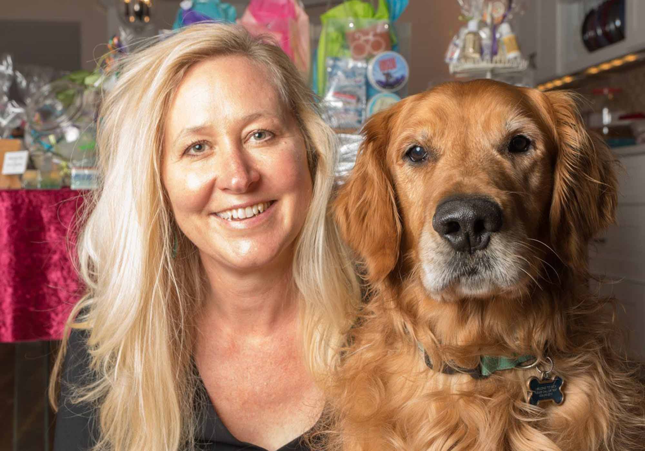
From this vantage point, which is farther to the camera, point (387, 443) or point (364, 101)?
point (364, 101)

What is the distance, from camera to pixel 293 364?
5.39 ft

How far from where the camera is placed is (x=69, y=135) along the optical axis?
2.42 m

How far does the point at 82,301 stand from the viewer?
1873mm

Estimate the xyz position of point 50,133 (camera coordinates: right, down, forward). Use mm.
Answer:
(-973, -328, 2410)

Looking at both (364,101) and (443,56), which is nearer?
(364,101)

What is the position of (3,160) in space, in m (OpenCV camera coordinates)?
(-1.10, -0.22, 2.32)

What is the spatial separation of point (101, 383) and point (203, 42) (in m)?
0.89

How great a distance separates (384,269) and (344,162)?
33.3 inches

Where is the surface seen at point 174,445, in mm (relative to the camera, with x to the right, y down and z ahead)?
(-333, 496, 1521)

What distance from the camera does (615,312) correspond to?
1352 mm

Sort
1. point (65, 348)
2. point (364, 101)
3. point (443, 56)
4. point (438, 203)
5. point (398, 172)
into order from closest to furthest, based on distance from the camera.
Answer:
point (438, 203)
point (398, 172)
point (65, 348)
point (364, 101)
point (443, 56)

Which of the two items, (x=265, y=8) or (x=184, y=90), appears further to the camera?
(x=265, y=8)

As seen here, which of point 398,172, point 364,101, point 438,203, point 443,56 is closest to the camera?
point 438,203

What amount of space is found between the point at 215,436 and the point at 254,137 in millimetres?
684

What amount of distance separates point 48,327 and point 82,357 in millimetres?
413

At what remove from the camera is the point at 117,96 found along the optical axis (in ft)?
5.60

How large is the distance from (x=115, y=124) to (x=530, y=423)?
119cm

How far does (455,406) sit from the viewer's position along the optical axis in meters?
1.21

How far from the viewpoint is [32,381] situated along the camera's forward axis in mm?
2393

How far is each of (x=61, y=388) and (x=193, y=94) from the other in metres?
0.91

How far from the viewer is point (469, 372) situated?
4.05ft

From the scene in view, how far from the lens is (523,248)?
118cm
